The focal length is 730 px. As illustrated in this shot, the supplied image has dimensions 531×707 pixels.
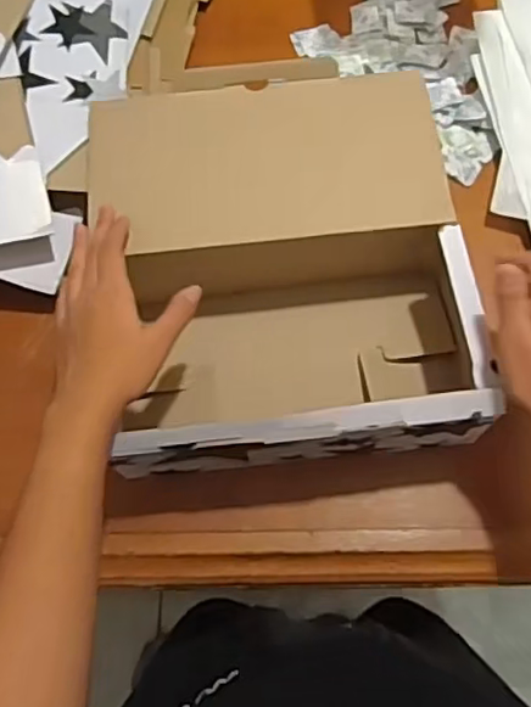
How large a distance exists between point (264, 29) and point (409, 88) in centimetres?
22.7

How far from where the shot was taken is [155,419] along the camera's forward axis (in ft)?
1.99

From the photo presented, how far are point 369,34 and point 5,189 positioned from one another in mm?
391

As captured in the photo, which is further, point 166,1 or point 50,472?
point 166,1

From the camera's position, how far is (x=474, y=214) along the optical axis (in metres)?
0.66

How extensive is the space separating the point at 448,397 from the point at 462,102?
1.076 feet

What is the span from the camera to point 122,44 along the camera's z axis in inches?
24.88

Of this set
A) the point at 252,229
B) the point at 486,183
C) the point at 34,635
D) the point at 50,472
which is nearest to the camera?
the point at 34,635

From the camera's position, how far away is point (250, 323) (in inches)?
24.17

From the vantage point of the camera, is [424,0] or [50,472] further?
[424,0]

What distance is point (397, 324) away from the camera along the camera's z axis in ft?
2.01

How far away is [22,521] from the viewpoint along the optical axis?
428 mm

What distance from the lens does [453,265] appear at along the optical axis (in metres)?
0.53

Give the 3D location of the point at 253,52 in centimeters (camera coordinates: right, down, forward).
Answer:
(-1.2, -30.4, 71.2)

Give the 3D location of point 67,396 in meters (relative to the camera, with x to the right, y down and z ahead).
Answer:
(-0.126, 0.026, 0.472)

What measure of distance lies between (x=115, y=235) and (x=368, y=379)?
0.23 m

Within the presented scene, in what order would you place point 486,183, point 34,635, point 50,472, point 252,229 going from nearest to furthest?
point 34,635 < point 50,472 < point 252,229 < point 486,183

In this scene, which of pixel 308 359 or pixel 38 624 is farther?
pixel 308 359

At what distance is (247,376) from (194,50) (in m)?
0.34

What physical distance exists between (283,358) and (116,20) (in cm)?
34.5

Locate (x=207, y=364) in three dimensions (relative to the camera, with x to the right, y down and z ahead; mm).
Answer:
(-48, 8, 611)

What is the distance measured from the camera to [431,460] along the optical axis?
60.0 cm

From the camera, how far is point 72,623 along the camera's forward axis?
0.41 metres
